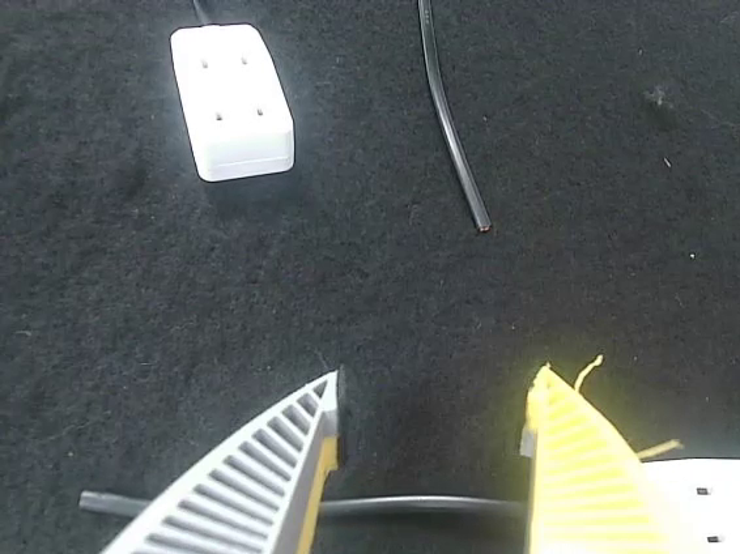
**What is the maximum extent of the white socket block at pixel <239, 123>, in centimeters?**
Estimated 4.8 centimeters.

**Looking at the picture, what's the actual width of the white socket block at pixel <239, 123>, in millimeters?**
Somewhere near 29 millimeters.

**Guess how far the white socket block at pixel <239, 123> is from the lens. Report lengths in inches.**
Depth: 6.9 inches.

